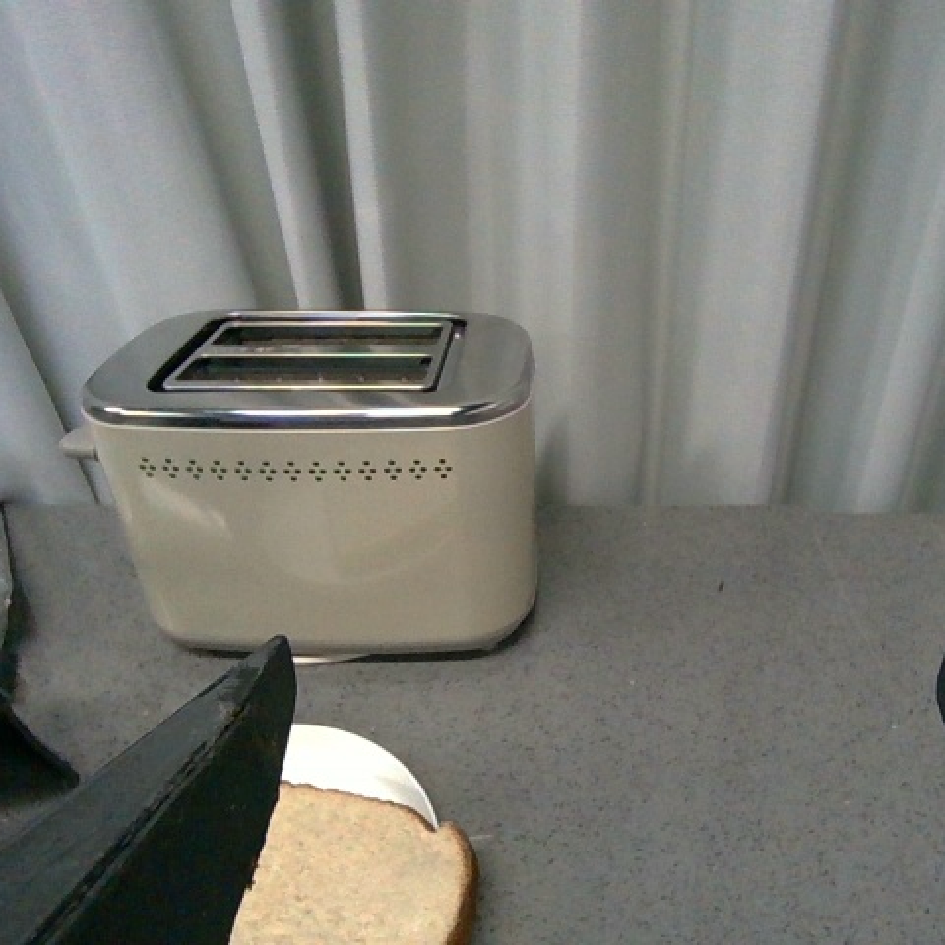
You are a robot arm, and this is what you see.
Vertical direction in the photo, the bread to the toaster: up.
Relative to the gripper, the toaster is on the left.
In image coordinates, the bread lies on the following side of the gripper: left.
